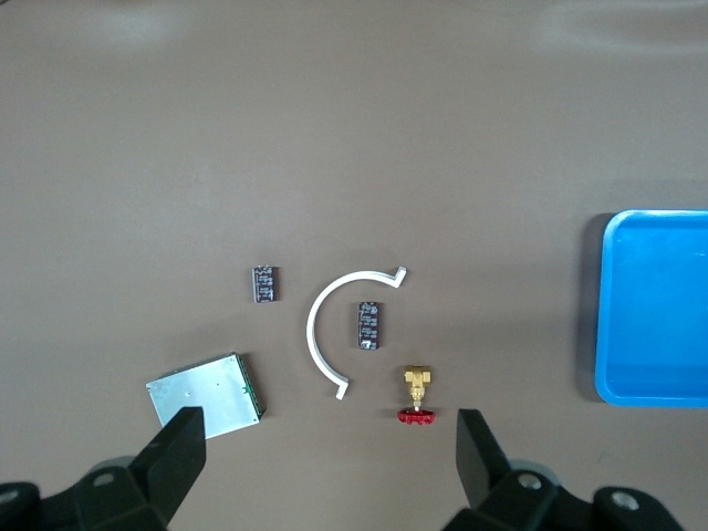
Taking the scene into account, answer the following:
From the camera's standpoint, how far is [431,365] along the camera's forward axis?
1.978 ft

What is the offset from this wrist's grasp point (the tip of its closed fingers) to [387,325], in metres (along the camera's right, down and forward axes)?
(0.053, 0.015, 0.436)

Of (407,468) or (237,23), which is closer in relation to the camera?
(237,23)

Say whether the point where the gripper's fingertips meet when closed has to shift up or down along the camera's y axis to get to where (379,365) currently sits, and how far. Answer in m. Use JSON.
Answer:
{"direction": "down", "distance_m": 0.072}

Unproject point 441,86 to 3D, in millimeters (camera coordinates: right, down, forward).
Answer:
(114, -247, 574)

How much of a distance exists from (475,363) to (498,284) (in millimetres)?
115

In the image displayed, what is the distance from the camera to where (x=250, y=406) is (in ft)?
1.884

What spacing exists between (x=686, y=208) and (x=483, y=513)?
66.4 centimetres

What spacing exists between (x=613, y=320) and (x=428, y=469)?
1.097ft

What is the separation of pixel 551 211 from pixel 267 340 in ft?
1.417

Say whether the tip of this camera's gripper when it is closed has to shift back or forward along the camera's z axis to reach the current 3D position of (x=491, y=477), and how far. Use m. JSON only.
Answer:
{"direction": "back", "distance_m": 0.051}

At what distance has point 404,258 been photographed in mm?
593

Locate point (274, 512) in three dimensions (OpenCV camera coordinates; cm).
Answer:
(-12.1, 35.5, 62.3)

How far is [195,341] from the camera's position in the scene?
60.6 centimetres

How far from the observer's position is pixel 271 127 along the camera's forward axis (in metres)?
0.582

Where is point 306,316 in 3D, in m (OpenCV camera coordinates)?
(-0.071, 0.065, 0.601)

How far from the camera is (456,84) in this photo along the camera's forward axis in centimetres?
57.4

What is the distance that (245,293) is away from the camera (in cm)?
60.0

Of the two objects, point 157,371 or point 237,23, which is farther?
point 157,371

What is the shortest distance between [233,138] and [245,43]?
12.7 cm

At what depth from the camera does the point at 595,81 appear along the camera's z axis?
22.45 inches

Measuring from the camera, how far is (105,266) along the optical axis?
0.599m

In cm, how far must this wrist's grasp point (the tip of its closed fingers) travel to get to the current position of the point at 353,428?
47.7

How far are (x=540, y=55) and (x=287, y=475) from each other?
2.235 feet
